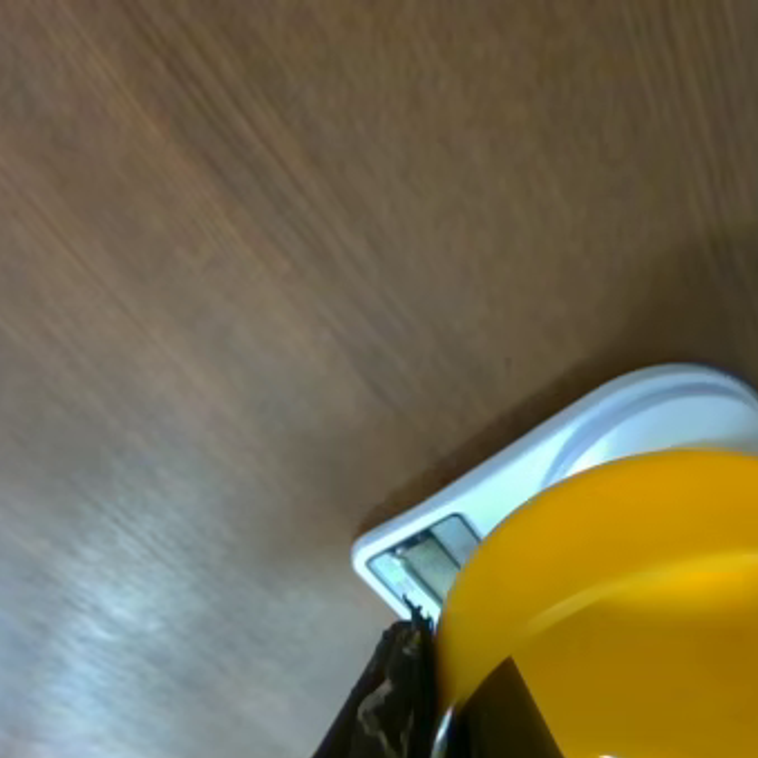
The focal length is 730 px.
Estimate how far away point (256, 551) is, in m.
0.363
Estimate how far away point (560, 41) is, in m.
0.289
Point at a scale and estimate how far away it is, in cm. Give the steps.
Pixel: (671, 405)
Edge pixels: (358, 573), (756, 394)
Size in pixels = √((756 - 358)² + (573 - 394)²) = 436 px
Actual size ≈ 22.0 cm
Depth = focal length × actual size / size in pixels = 730 × 22.0 / 436 = 36.8 cm
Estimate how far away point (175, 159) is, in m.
0.269
